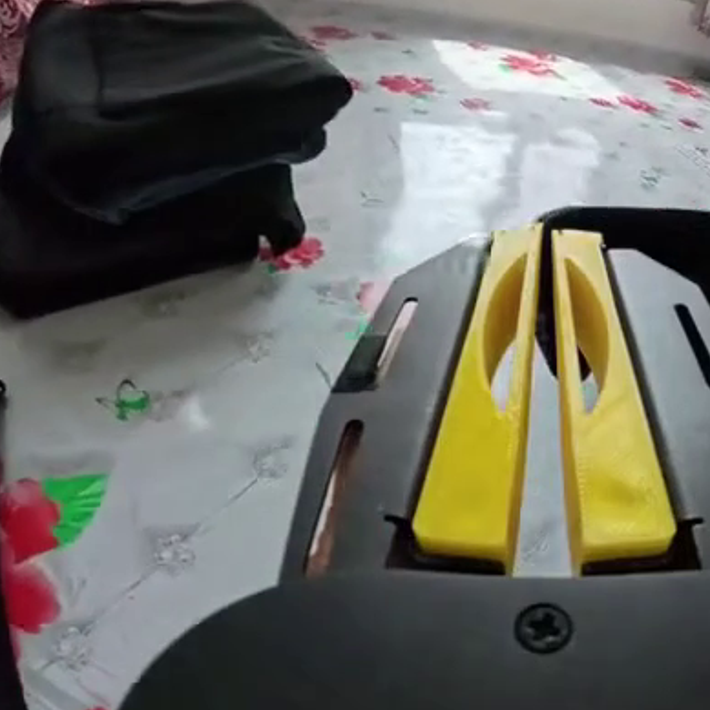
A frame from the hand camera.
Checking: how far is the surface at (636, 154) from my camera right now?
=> About 104.0 cm.
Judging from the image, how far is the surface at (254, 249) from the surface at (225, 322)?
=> roughly 12.4 cm
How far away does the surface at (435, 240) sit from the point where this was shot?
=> Close to 73.9 cm.
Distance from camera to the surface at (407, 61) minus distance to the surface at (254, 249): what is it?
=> The surface at (407, 61) is 68.5 cm farther back.
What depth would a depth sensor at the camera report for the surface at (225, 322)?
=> It's 60.7 cm away.
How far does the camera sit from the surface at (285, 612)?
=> The camera is 6.2 cm from the surface at (285, 612).
